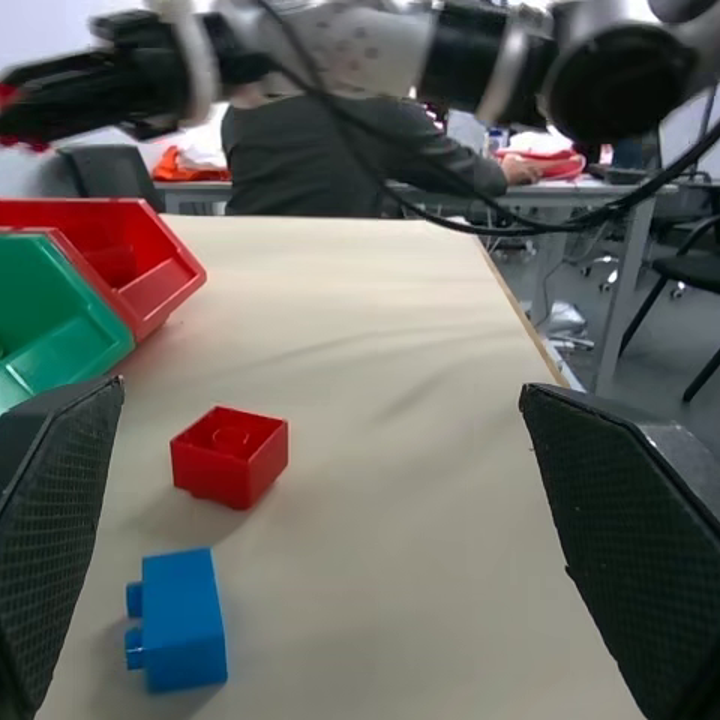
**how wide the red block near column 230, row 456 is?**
Approx. 4.3 cm

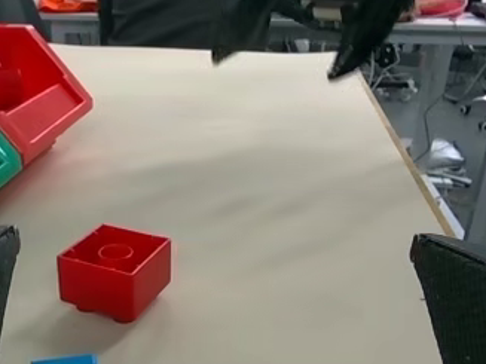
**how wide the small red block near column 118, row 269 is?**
Approx. 4.3 cm

